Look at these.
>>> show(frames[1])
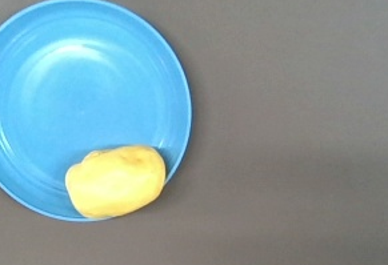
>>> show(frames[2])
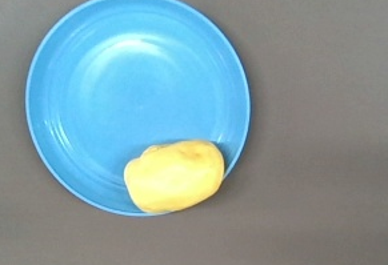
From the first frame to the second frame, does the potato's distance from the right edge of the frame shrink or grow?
Shrink
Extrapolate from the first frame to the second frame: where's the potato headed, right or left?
Right
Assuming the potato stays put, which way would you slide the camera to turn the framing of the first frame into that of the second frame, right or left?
Left
